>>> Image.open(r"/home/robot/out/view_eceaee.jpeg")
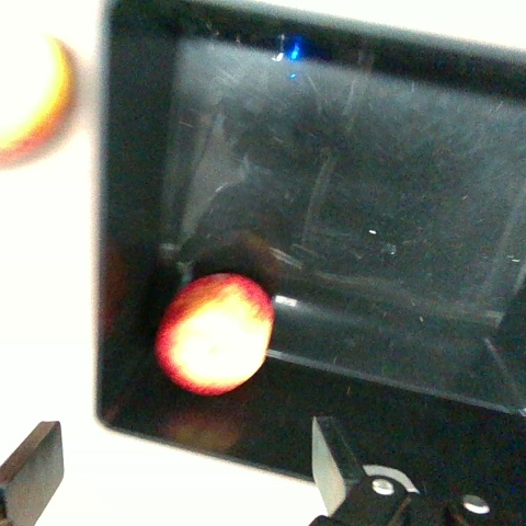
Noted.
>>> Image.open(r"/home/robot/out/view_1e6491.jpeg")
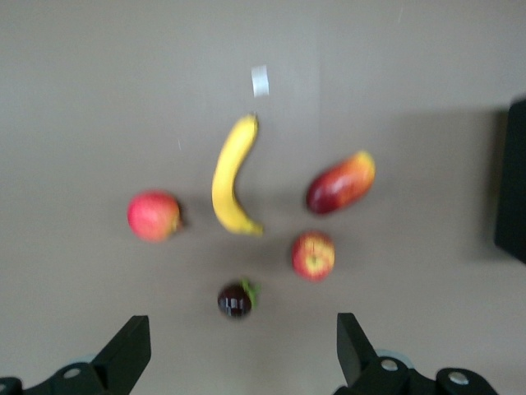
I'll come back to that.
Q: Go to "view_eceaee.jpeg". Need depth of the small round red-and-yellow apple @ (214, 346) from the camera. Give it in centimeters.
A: From where the picture was taken, the small round red-and-yellow apple @ (214, 346) is about 26.6 cm away.
